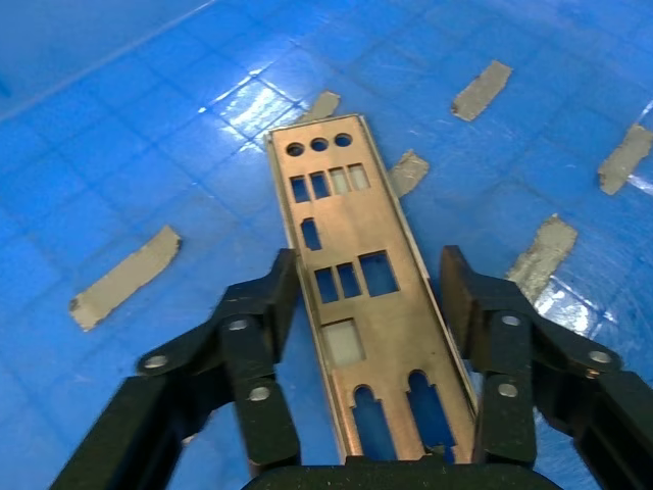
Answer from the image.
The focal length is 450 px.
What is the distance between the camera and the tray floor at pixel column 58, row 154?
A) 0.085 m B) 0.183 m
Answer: B
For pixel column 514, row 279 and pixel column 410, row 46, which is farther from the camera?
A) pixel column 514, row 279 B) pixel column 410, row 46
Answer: B
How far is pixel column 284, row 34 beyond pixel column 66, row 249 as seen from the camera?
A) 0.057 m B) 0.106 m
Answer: A
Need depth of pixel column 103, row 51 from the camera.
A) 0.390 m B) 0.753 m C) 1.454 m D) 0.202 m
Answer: D
